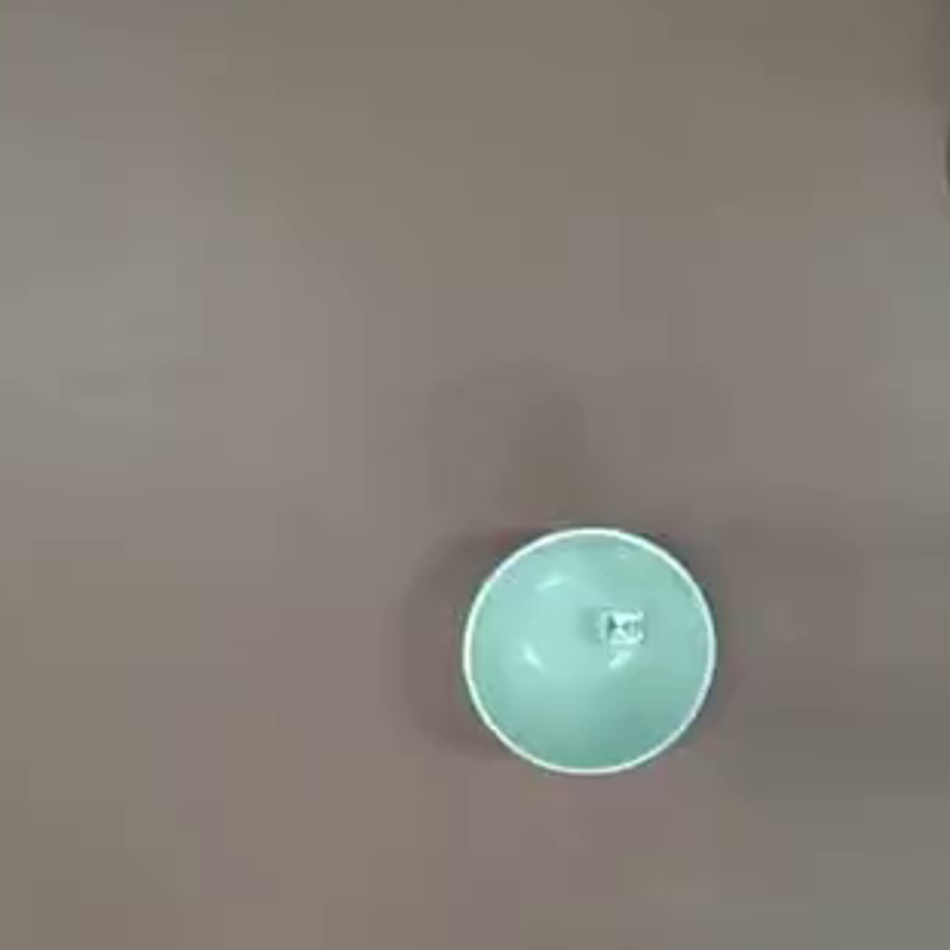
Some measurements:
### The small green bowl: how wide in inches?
approximately 5.0 inches

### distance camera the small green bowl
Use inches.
approximately 24.2 inches

